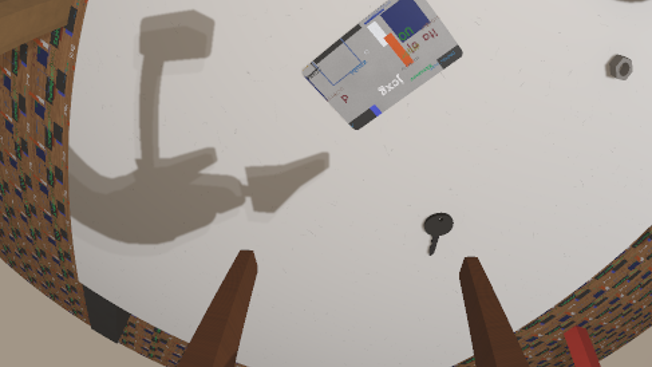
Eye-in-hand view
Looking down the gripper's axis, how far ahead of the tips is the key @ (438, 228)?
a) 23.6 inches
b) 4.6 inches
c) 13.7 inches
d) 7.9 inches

b) 4.6 inches

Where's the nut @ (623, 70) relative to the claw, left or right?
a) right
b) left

a) right

